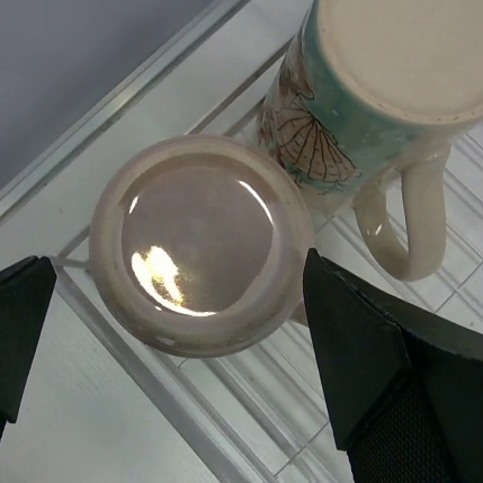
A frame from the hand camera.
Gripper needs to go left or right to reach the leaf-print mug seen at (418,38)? The leaf-print mug seen at (418,38)? right.
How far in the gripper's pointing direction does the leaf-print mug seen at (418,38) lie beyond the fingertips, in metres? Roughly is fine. Roughly 0.06 m.
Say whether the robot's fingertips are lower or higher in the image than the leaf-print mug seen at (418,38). In the image, the robot's fingertips appear lower than the leaf-print mug seen at (418,38).
